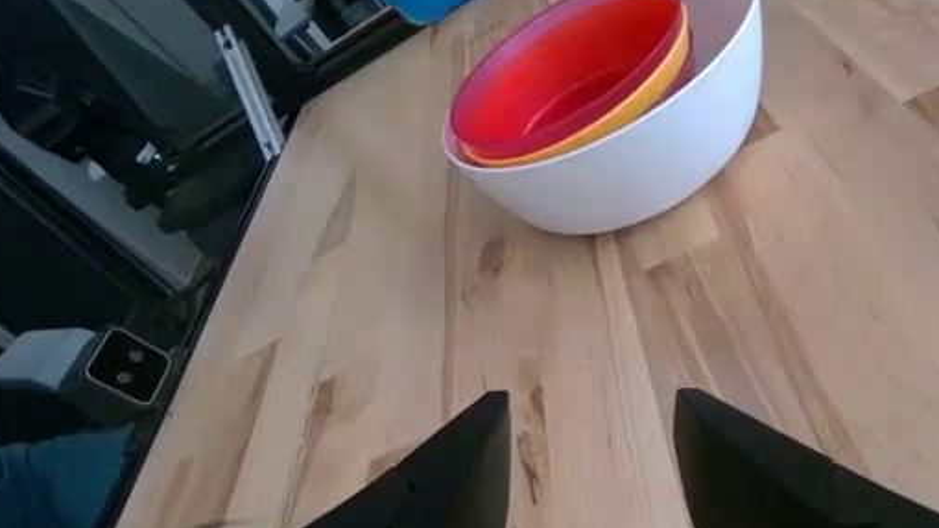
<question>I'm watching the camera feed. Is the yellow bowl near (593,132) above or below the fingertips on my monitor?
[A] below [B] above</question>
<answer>B</answer>
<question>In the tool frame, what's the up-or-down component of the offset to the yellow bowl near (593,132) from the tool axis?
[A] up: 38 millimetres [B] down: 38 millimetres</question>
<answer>A</answer>
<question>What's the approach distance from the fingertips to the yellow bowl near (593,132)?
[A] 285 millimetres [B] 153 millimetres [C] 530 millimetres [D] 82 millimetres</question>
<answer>B</answer>
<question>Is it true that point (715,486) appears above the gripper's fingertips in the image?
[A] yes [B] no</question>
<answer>B</answer>
